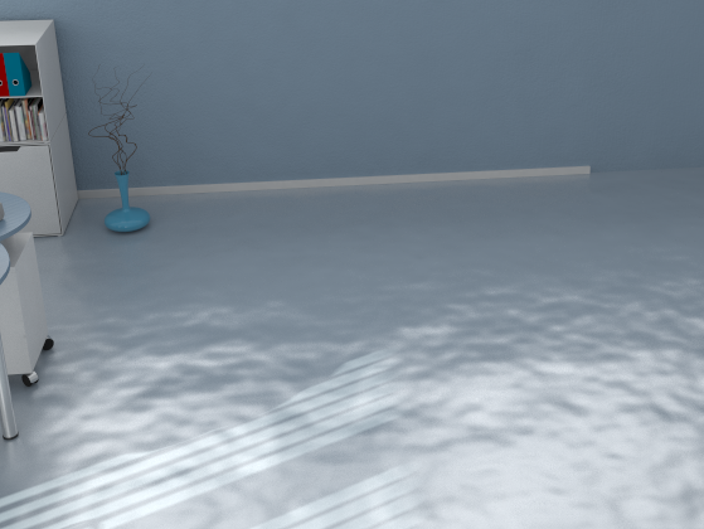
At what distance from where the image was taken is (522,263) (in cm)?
616

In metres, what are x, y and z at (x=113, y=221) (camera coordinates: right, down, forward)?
(-1.37, -0.26, 6.65)

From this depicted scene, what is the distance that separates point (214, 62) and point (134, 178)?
0.92 m

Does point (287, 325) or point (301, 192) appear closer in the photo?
point (287, 325)

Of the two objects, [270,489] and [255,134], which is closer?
[270,489]

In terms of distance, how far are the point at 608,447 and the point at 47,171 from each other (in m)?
3.58

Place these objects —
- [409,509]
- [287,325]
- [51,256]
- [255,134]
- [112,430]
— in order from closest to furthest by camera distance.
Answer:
[409,509]
[112,430]
[287,325]
[51,256]
[255,134]

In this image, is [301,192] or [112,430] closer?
[112,430]

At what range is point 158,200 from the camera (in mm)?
7091

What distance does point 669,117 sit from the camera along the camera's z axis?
282 inches

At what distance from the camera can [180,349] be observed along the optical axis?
549 centimetres

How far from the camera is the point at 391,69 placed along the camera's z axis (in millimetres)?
6902

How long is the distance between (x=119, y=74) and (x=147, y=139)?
437 millimetres

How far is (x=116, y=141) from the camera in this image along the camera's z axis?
7016mm

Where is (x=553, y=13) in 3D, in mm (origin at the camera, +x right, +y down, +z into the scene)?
(1250, -1563, 6789)

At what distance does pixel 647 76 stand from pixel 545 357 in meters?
2.58

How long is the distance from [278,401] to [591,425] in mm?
1377

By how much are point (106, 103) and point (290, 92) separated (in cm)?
110

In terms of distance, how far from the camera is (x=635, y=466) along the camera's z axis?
4.53 m

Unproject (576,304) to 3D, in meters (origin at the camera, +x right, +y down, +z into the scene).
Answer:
(1.16, 0.21, 5.73)

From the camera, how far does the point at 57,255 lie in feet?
21.2

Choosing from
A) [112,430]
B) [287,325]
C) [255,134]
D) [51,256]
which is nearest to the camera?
[112,430]

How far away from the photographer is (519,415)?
488cm
